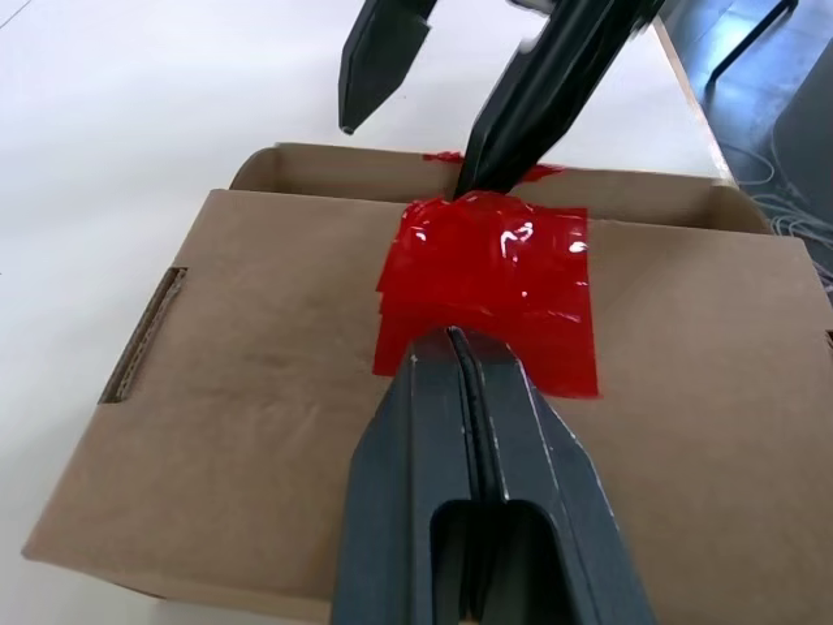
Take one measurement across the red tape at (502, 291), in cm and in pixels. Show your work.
Actual span ≈ 4.5 cm
Opposite edges: (381, 277), (588, 301)
Span in pixels = sqrt((588 - 381)^2 + (301 - 277)^2) = 208 px
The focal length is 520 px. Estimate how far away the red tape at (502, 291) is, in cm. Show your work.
Distance = focal length * actual span / span in pixels = 520 * 4.5 / 208 = 11.2 cm
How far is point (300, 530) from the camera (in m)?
0.085
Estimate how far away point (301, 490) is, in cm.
9.0
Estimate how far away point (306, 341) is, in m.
0.110
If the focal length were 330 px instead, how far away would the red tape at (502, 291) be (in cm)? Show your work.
Distance = focal length * actual span / span in pixels = 330 * 4.5 / 208 = 7.1 cm
